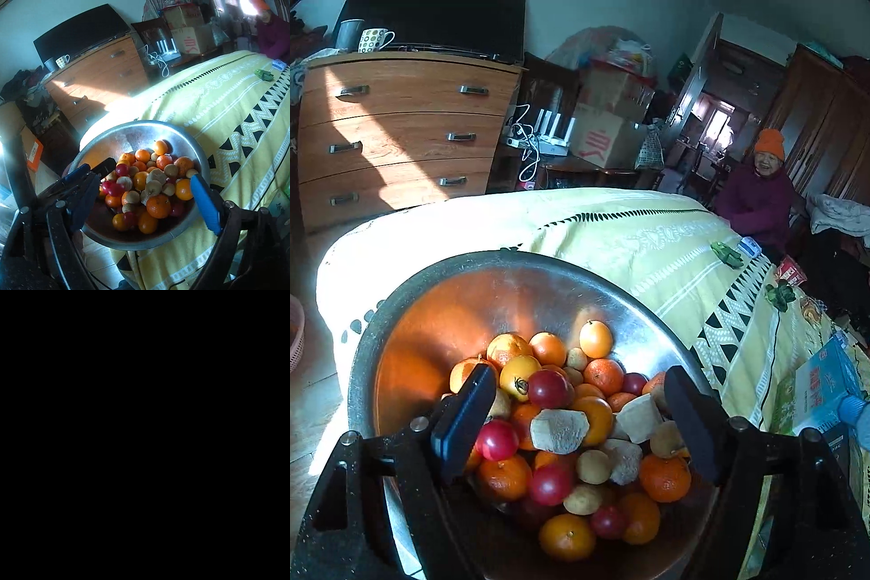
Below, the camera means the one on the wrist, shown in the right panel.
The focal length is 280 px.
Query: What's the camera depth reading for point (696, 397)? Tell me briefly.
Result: The distance from the camera to point (696, 397) is 84 millimetres.
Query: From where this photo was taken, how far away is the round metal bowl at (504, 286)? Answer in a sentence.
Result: The estimated depth of the round metal bowl at (504, 286) from the camera is 226 millimetres.
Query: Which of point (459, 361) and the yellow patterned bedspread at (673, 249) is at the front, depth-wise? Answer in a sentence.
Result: Point (459, 361) and the yellow patterned bedspread at (673, 249) differ in depth, and the closer of them is point (459, 361).
